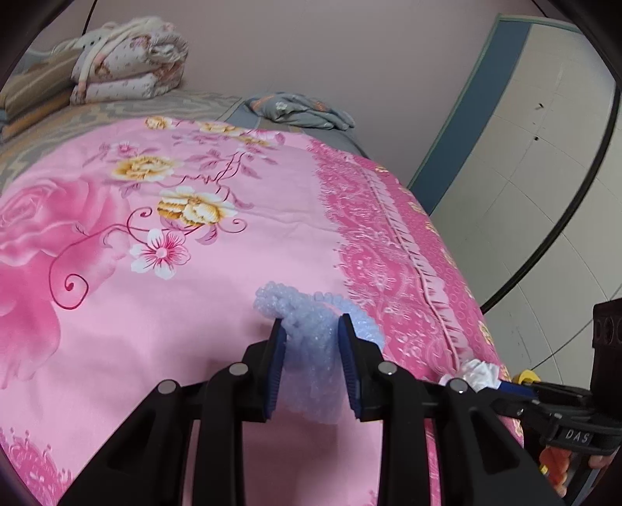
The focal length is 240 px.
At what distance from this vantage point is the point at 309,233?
0.956ft

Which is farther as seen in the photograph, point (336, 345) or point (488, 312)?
point (488, 312)

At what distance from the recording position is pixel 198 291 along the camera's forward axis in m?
0.188

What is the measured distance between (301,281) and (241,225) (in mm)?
93

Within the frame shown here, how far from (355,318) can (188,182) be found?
0.924 ft

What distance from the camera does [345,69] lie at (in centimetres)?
109.7

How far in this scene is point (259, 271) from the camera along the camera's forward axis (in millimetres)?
225

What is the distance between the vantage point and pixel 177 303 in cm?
17.3

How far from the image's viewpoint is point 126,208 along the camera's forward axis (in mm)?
209

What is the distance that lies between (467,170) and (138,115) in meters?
1.667

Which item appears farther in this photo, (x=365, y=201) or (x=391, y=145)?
(x=391, y=145)

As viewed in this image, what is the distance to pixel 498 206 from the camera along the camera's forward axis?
89.0 centimetres

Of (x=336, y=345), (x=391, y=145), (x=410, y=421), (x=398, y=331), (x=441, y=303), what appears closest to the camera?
(x=410, y=421)

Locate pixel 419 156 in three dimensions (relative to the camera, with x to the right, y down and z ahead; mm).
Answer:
(808, -807, 1518)

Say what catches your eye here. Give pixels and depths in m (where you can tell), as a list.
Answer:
- folded floral quilt (127,62)
- pink floral bedspread (195,311): 0.176 m
- grey floral pillow (299,107): 0.873 m

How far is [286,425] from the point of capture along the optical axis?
13.5cm

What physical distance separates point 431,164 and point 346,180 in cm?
137.4

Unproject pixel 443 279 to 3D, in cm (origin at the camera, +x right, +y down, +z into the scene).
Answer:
(21.1, 2.3, 33.9)
